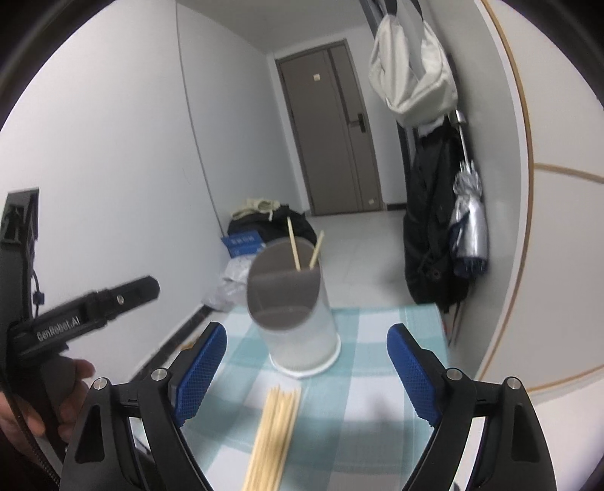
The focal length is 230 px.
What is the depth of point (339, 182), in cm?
248.7
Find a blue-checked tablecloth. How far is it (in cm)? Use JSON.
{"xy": [370, 340], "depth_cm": 35.3}
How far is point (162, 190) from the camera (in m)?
1.01
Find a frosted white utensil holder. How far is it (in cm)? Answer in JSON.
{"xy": [302, 340], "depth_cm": 28.2}
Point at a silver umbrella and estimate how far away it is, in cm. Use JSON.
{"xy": [470, 223], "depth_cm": 35.5}
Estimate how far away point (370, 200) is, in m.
2.47
